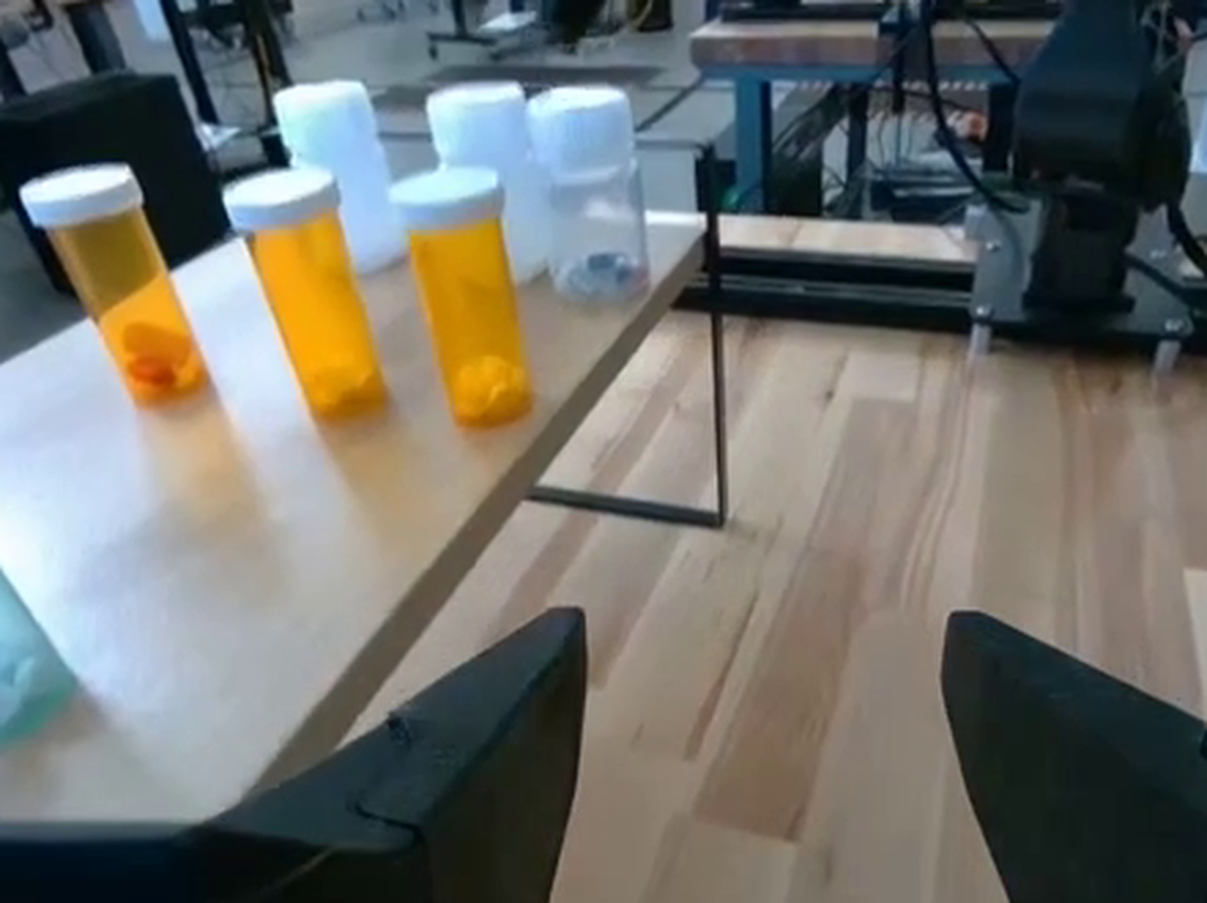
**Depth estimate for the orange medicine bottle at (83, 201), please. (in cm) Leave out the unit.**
22.3

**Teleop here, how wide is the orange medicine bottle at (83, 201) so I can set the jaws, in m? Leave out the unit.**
0.023

